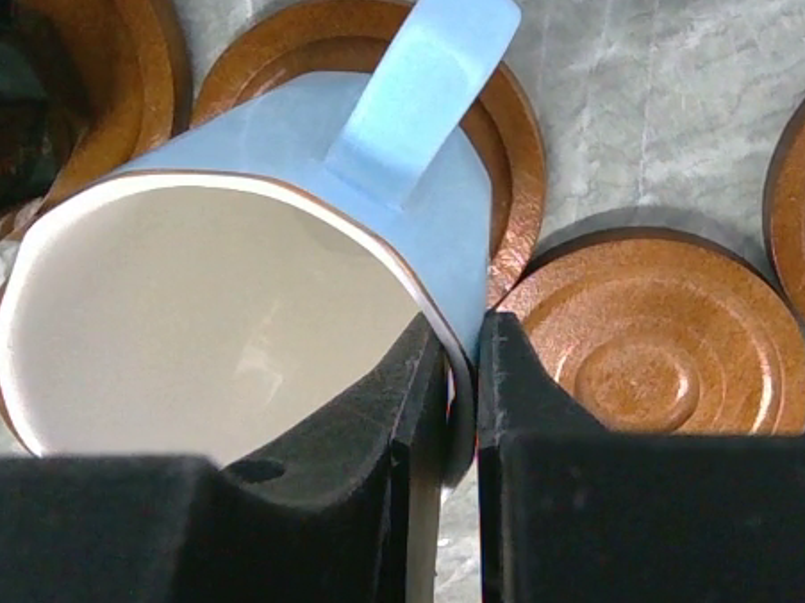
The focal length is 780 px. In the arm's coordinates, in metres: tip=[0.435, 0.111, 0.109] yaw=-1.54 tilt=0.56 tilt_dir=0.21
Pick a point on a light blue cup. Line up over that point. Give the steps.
Light blue cup: at (225, 277)
Spot straight below the gripper: (513, 199)
Offset right in the image ≈ -0.055 m
Offset up in the image ≈ 0.003 m
Image right, in the arm's axes = (cos(yaw), sin(yaw)) = (cos(-1.54), sin(-1.54)) = (0.031, -1.000)
Image up, in the arm's axes = (-sin(yaw), cos(yaw)) = (1.000, 0.031)
Move = offset right × image right + offset up × image up = -0.055 × (0.031, -1.000) + 0.003 × (1.000, 0.031) = (0.001, 0.055) m
Goal = tip + move = (0.435, 0.111) + (0.001, 0.055) = (0.436, 0.166) m
Distance to move = √(0.001² + 0.055²) = 0.055 m
Lined up already (within 0.02 m)? 0.055 ≥ 0.02, so no
